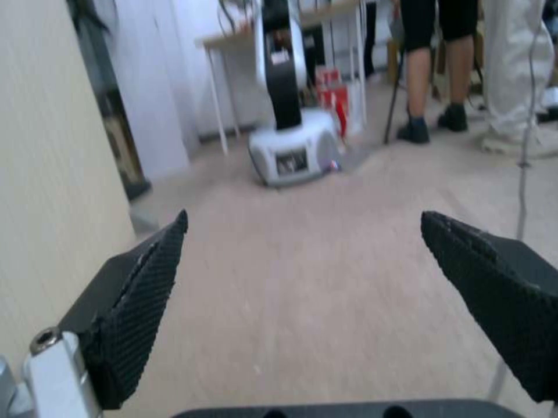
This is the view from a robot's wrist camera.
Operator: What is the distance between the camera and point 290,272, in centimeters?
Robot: ~88.8 centimeters
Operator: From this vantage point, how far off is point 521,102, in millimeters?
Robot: ~1194 millimeters
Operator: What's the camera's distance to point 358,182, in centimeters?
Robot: ~127.7 centimeters
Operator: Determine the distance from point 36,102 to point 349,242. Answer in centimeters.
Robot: ~97.8 centimeters
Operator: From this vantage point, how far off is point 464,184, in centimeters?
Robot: ~111.4 centimeters
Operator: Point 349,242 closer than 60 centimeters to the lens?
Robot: No
